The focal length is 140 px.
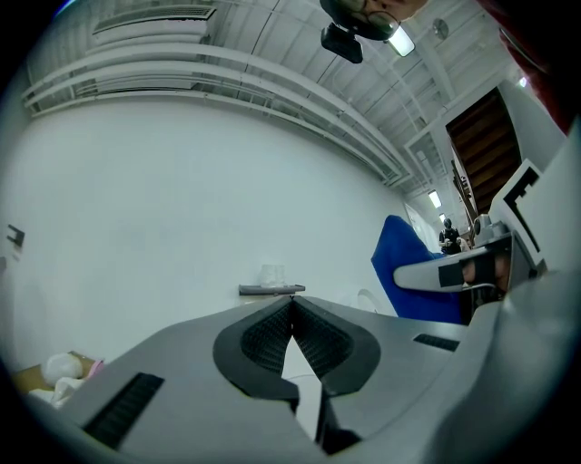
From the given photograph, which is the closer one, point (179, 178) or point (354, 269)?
point (179, 178)

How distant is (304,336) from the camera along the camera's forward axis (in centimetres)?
9.0

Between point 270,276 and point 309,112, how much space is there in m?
1.760

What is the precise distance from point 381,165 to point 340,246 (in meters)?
2.035

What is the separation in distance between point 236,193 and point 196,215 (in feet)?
0.891

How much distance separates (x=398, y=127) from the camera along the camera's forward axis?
4.946 ft

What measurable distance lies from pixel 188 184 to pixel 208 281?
0.561 metres

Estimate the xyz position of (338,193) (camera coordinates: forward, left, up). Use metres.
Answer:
(1.306, -0.488, 0.372)

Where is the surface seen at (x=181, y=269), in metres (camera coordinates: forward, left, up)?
(0.515, 0.493, -0.179)

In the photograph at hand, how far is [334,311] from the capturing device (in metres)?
0.081

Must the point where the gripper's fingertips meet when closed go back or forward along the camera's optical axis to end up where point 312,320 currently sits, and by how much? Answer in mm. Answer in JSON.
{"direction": "back", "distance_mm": 28}

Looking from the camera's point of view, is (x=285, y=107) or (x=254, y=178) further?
(x=285, y=107)

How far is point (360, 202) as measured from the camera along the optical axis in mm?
1478

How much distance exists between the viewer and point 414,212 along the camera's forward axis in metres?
2.806

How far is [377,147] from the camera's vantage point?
1590mm

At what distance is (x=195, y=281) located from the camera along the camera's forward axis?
0.529 meters

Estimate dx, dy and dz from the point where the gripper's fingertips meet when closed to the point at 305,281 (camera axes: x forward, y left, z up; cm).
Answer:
(67.4, -8.7, -25.2)

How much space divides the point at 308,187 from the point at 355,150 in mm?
1164

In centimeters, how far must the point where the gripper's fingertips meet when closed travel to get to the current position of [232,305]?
60.8

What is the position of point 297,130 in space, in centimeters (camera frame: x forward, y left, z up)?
(147.5, -9.7, 123.6)

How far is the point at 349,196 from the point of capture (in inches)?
55.20

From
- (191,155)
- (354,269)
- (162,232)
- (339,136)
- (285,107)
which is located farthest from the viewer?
(339,136)

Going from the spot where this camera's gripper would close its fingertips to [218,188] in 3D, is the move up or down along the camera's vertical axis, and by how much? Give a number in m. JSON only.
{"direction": "up", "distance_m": 0.304}

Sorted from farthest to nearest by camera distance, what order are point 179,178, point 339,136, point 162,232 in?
1. point 339,136
2. point 179,178
3. point 162,232

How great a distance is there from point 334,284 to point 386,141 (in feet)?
6.521

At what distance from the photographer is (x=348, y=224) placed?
1193 mm
